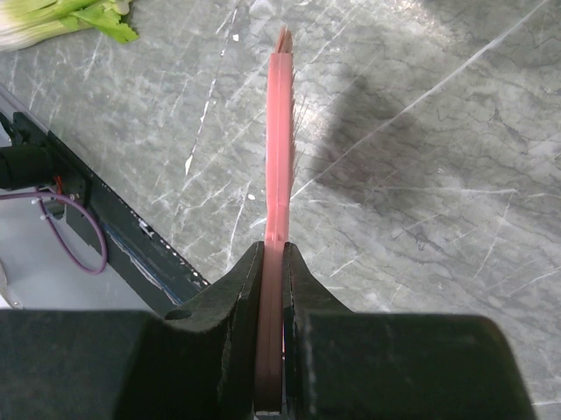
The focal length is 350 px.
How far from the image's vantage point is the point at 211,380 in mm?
48

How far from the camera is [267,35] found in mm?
280

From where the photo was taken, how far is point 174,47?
337mm

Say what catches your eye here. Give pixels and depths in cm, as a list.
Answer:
- pink brush [280,131]: 13.9 cm

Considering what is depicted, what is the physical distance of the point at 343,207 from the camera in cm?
28.6

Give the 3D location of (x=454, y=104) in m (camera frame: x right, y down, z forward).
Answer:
(0.109, -0.068, 0.223)

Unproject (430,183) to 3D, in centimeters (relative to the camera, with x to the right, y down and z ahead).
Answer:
(10.2, -1.8, 24.4)

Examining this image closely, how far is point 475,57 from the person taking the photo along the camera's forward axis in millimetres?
210

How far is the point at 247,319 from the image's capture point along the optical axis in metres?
0.070

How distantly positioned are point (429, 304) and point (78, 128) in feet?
1.582

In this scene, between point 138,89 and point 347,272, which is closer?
point 347,272

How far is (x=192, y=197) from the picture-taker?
0.381 metres

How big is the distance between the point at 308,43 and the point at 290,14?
0.088ft

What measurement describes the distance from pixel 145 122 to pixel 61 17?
0.144 meters

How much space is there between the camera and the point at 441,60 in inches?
8.67

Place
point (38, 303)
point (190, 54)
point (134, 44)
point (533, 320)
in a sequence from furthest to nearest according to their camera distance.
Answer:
point (38, 303) → point (134, 44) → point (190, 54) → point (533, 320)

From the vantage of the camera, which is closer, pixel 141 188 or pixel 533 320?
pixel 533 320

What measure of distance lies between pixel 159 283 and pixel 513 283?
1.299 feet
